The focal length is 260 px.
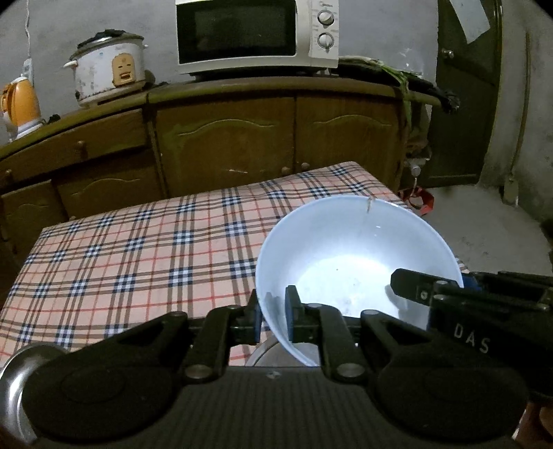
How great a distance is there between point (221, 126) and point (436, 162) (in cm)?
151.4

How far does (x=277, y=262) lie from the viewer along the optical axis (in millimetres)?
168

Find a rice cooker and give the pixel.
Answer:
[110, 69]

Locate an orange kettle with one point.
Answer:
(20, 103)

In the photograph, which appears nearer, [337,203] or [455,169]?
[337,203]

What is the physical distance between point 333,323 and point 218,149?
2.132ft

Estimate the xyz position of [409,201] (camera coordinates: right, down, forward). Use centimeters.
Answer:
(62.7, -16.2, 109.3)

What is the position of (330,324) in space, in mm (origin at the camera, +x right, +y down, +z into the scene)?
(20, 32, 88)

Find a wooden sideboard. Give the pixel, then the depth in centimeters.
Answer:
[225,137], 64.2 centimeters

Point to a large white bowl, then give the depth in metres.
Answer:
(356, 262), 0.195 metres

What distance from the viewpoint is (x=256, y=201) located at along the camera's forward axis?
546mm

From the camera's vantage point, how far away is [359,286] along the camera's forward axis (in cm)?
18.5

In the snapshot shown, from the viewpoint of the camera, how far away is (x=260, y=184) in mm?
673

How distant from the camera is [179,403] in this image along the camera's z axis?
1.81 inches

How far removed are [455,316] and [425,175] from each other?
1767 millimetres

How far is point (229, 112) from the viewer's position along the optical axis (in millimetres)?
604

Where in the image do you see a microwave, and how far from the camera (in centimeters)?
(255,31), 54.1 centimeters

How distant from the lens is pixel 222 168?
69.0cm

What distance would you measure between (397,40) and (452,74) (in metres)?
0.511

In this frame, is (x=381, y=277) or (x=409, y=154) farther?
(x=409, y=154)

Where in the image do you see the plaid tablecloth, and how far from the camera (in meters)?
(138, 255), 0.419 meters

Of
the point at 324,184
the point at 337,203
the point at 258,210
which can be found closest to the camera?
the point at 337,203

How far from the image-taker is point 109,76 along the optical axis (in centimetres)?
56.7
